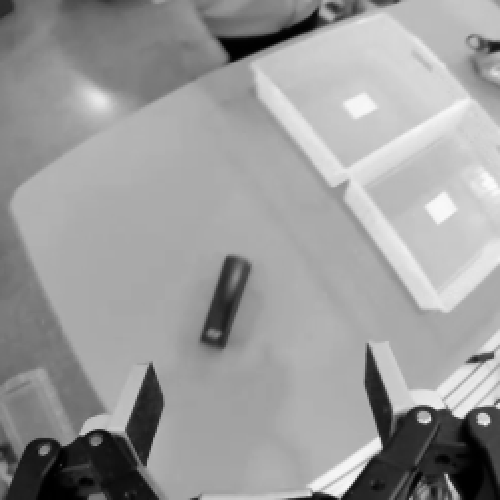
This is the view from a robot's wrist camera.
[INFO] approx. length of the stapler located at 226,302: 11.1cm
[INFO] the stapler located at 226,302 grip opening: 3.3cm
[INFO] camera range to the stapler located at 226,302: 44.7cm
